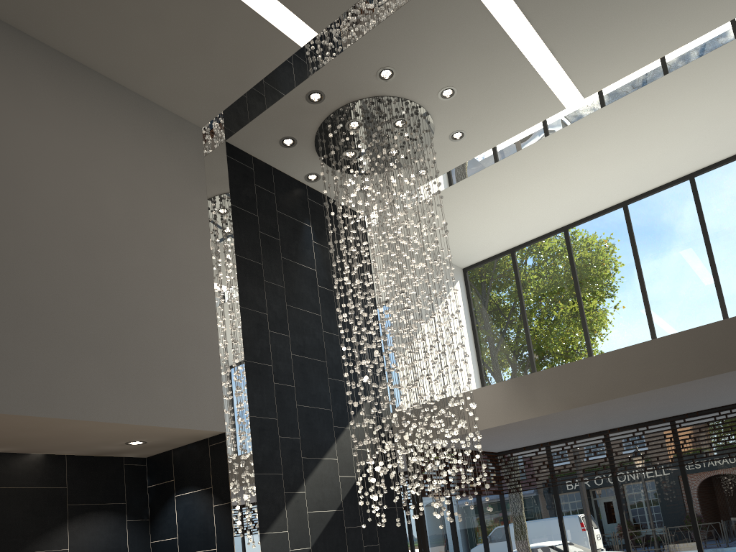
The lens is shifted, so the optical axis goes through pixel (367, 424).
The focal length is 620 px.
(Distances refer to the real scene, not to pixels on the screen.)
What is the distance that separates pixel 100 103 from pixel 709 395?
6.75m

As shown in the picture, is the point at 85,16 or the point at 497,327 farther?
the point at 497,327

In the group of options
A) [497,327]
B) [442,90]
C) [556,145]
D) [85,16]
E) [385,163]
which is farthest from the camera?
[497,327]

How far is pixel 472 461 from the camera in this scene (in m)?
8.94

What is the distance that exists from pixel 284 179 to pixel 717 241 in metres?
5.56

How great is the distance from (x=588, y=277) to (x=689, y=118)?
2.42m

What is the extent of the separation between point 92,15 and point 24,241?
1917 mm

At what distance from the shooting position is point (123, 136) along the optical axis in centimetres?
546

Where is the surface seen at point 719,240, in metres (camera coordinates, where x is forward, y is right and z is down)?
(7.99, 4.53, -2.38)

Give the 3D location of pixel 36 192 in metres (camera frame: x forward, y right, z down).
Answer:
(4.72, -2.52, -1.76)

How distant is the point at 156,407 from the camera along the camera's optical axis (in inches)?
202

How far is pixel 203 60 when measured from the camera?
17.8 ft

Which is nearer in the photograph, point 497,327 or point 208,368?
point 208,368

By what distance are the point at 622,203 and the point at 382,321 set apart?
4.56m

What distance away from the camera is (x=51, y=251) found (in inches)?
185

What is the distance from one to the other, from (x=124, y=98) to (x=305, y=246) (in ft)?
7.66

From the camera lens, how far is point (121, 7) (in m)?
4.81

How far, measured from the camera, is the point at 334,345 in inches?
283

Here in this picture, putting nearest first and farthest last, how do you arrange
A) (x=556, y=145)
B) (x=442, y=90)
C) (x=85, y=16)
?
(x=85, y=16), (x=442, y=90), (x=556, y=145)

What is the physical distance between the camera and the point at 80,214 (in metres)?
4.97

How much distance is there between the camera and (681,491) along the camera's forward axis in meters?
8.04

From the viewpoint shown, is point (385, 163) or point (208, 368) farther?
point (385, 163)

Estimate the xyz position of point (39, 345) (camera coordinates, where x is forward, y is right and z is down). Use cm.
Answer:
(448, -238, -58)
